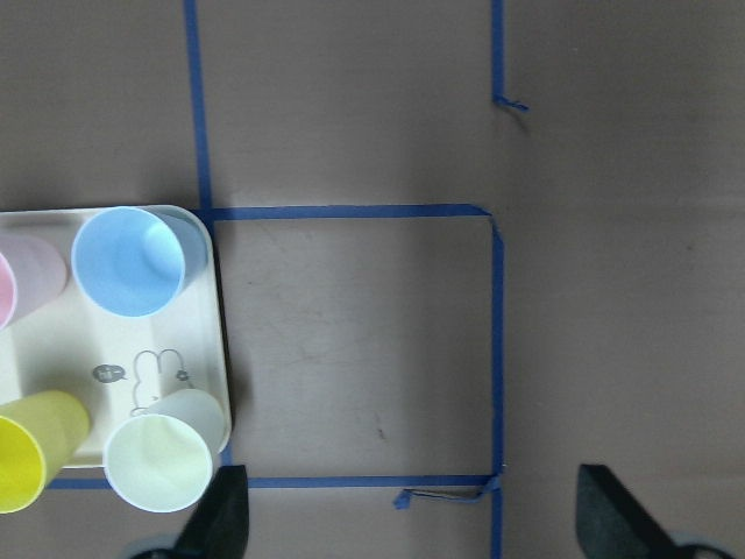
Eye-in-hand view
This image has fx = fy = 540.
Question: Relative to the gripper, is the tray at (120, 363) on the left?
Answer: yes

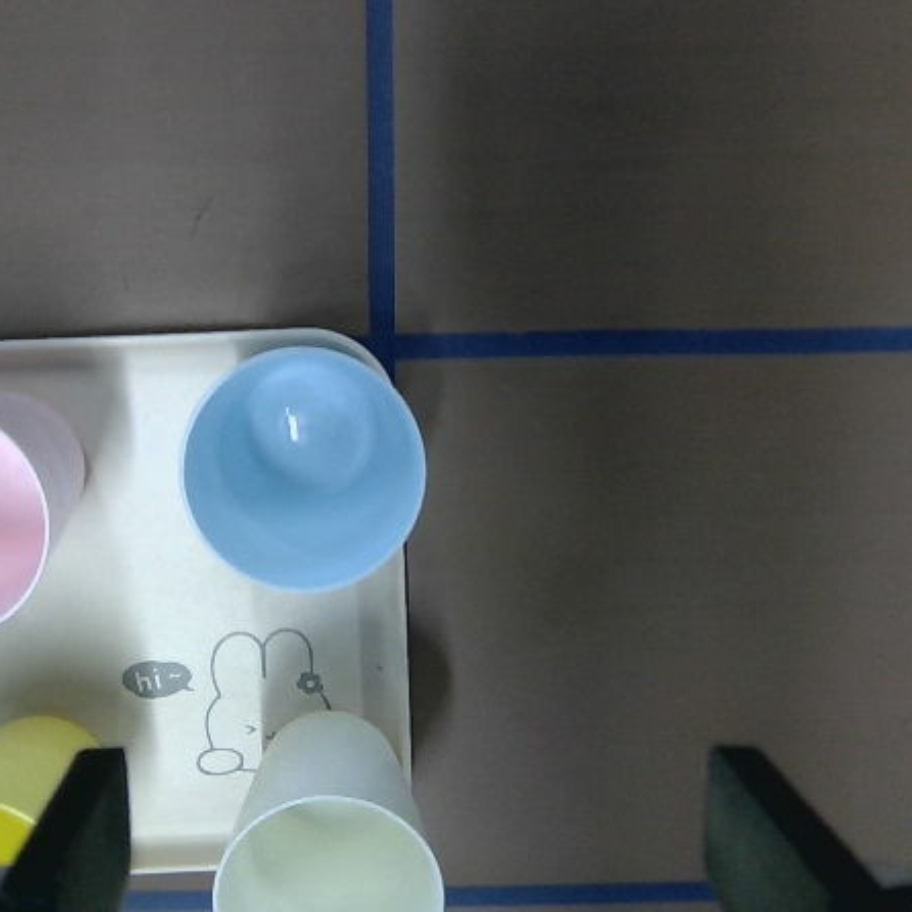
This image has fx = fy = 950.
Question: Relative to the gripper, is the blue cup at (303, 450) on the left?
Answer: yes

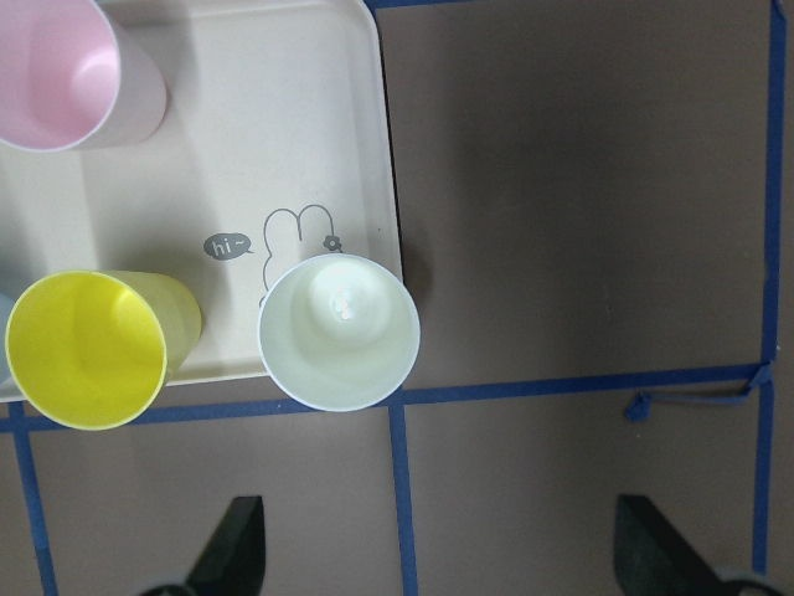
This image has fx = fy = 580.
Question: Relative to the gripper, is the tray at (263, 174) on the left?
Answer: yes

